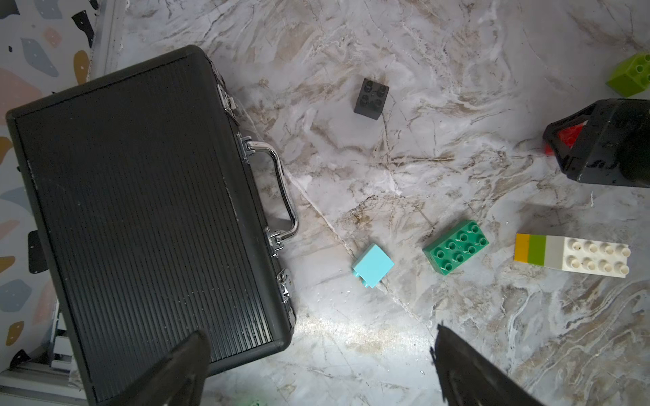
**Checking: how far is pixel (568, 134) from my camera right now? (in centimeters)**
Depth: 25.8cm.

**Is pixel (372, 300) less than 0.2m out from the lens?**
No.

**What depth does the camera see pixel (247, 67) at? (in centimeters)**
Roughly 28.8cm.

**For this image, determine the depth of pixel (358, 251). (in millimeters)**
Looks like 283mm.

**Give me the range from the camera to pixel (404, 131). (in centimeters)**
Its depth is about 28.7cm.

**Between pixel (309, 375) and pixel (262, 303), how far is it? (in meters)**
It's about 0.129m.

